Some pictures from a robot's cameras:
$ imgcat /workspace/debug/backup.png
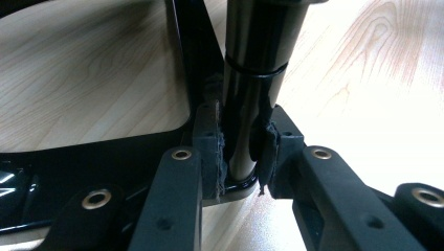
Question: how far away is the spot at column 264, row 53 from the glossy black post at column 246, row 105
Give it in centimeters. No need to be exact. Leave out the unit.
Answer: 2

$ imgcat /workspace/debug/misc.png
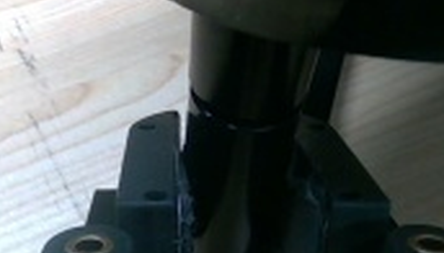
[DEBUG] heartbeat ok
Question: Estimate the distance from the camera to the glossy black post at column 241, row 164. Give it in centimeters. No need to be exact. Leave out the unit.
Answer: 9

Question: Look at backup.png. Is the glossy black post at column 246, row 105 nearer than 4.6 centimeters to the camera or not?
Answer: no

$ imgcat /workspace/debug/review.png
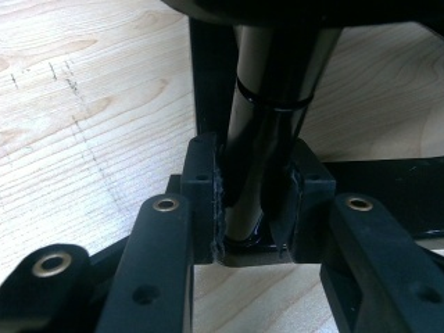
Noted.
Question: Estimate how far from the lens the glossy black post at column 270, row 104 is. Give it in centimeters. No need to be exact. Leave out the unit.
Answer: 7

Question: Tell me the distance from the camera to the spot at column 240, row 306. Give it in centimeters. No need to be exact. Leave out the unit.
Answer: 11

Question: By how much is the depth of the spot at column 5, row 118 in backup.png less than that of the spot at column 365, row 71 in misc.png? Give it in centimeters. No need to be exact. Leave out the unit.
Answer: 6

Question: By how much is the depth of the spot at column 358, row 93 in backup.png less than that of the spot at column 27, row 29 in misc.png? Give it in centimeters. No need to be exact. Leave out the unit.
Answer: 4

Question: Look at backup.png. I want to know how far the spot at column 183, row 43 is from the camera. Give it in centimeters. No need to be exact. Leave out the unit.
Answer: 16

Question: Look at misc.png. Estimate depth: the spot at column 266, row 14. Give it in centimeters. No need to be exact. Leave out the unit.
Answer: 7

